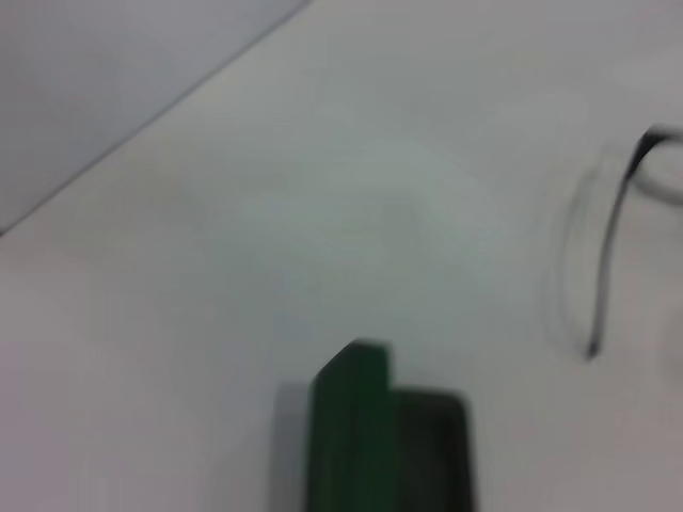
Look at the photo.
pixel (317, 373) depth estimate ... 0.33 metres
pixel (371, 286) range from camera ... 0.37 metres
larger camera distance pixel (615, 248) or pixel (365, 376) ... pixel (615, 248)
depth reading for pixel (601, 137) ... 0.44 metres
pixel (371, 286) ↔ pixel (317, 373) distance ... 0.07 metres
